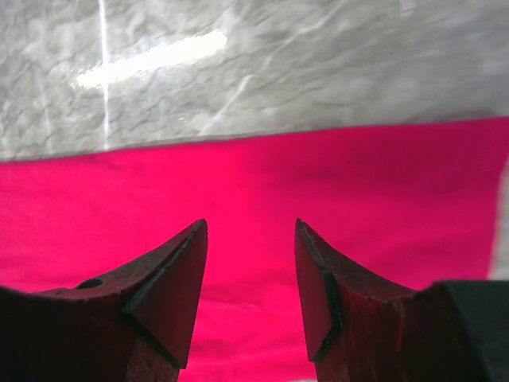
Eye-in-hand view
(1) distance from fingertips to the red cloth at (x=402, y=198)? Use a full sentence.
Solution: The Euclidean distance from the gripper fingertips to the red cloth at (x=402, y=198) is 10 cm.
